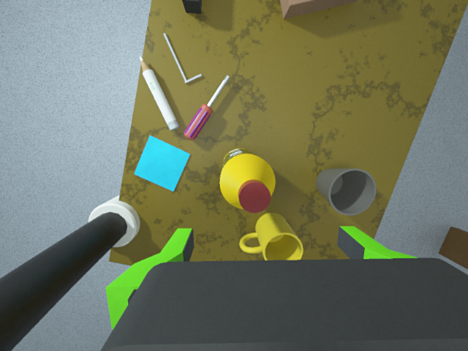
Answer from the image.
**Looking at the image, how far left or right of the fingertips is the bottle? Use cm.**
left 1.0 centimetres

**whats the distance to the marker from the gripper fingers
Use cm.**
around 31.9 centimetres

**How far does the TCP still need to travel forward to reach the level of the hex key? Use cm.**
around 26.6 centimetres

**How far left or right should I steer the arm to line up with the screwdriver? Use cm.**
left 7.2 centimetres

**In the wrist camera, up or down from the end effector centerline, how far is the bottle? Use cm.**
up 2.6 centimetres

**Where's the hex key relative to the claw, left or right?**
left

